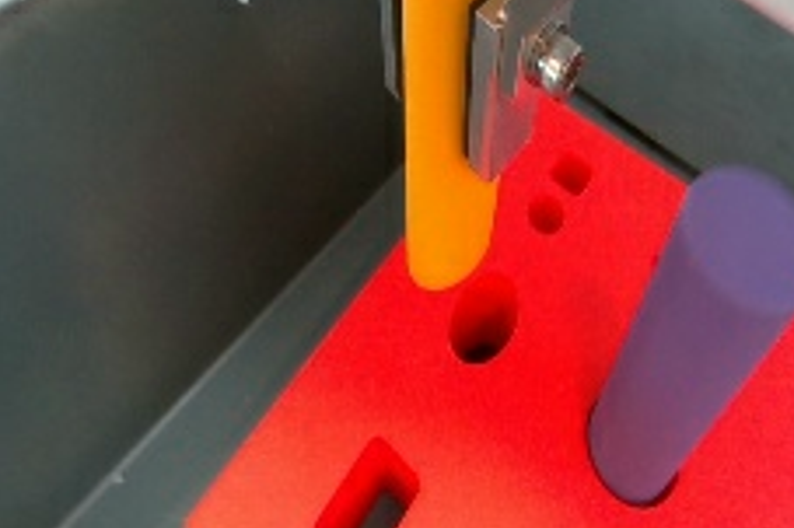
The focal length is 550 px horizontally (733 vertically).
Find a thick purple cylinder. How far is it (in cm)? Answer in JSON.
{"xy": [739, 257], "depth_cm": 12.9}
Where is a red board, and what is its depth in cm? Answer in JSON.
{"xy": [470, 407], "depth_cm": 21.6}
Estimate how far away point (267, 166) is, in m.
0.274
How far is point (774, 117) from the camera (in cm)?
31.2
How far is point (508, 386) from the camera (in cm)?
22.1
